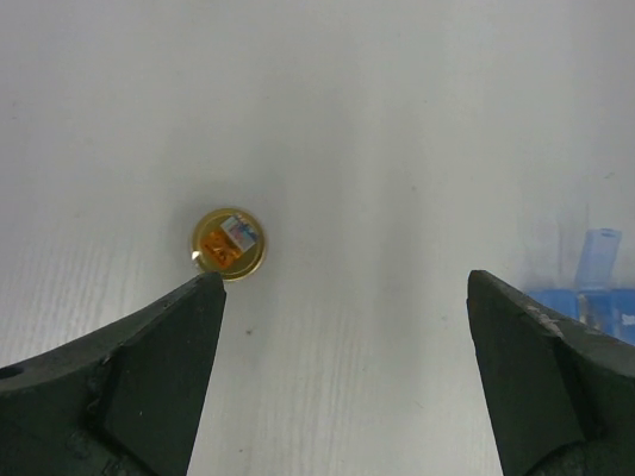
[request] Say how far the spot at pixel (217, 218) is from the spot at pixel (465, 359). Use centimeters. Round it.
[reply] 17 cm.
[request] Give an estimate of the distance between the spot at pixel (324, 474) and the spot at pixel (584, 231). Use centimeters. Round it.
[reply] 24 cm.
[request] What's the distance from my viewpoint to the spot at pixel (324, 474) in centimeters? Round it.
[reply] 25 cm.
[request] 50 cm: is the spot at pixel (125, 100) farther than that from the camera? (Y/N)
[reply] N.
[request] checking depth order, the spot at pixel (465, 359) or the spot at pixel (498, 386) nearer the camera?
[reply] The spot at pixel (498, 386).
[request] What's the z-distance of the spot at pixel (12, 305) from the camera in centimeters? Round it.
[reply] 22 cm.
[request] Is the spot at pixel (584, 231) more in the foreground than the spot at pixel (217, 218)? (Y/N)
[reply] N.
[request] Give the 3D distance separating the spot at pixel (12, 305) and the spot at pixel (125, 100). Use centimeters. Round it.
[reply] 11 cm.
